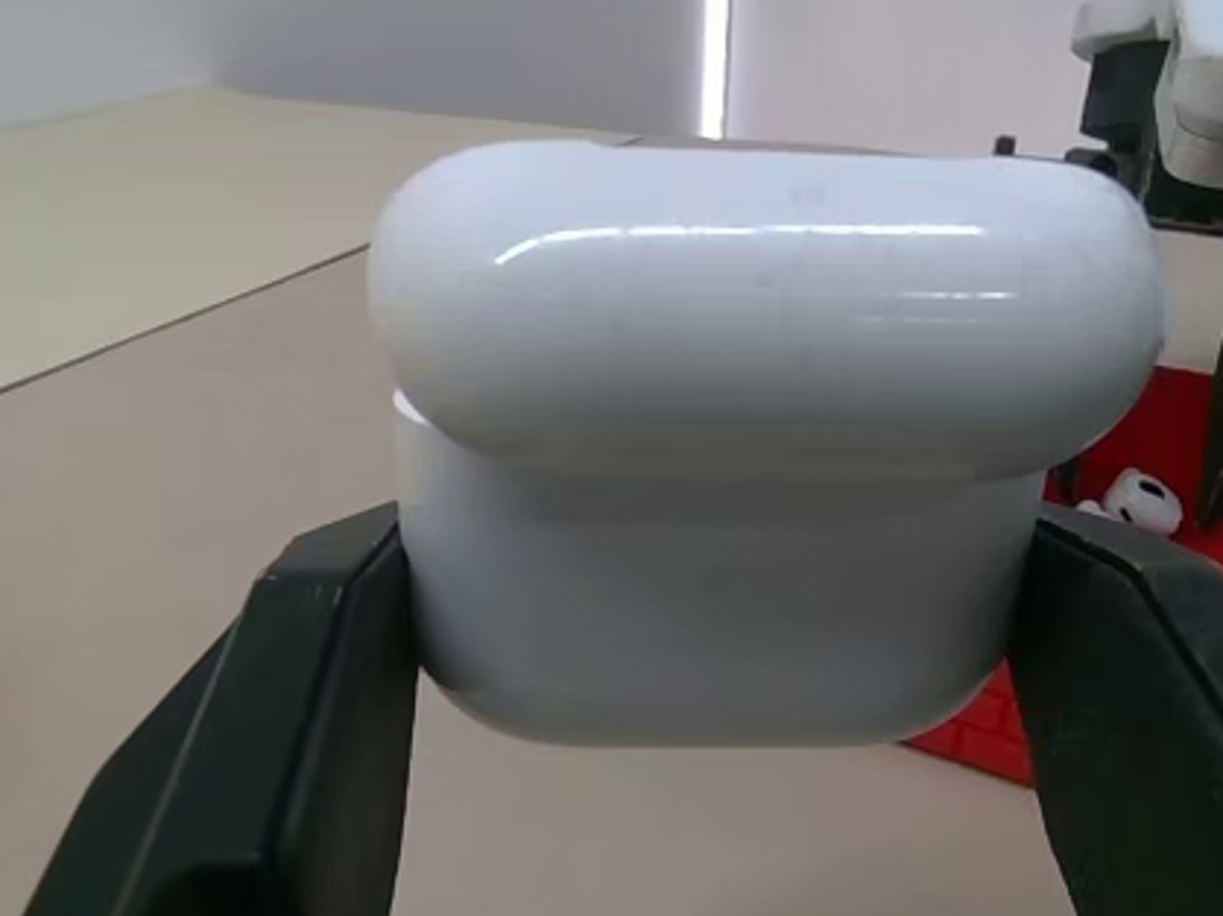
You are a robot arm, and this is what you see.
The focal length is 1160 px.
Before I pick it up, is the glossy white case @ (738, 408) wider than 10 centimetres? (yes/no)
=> No
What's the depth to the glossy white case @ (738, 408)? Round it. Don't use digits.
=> Seven centimetres
